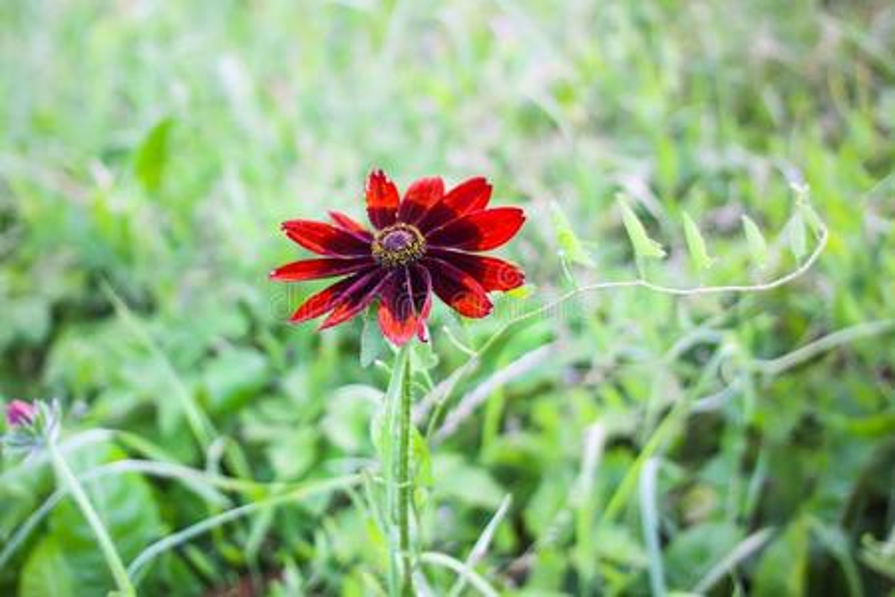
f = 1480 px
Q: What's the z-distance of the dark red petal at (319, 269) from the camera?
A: 44.3cm
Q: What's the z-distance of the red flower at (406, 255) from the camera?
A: 44.4cm
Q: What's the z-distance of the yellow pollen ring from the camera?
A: 44.3cm
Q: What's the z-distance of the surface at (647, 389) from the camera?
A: 64.2cm
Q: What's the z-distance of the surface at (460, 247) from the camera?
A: 44.5cm
